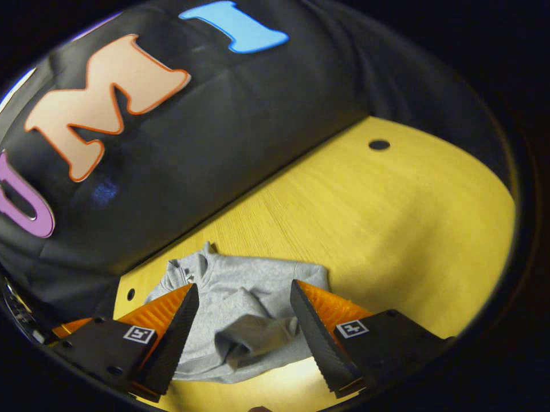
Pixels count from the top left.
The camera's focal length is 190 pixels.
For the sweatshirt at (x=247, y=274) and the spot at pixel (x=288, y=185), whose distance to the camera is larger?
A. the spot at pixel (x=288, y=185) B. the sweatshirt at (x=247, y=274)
A.
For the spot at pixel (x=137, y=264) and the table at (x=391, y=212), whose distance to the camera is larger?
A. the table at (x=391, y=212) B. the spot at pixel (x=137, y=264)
B.
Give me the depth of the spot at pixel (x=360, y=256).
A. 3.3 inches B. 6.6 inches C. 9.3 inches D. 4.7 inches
C.
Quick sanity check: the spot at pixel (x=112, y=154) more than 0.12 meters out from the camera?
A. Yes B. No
A.
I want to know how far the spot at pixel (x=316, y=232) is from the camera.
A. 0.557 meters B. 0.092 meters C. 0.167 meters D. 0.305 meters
D.
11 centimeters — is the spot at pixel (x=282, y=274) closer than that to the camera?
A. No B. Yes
A.
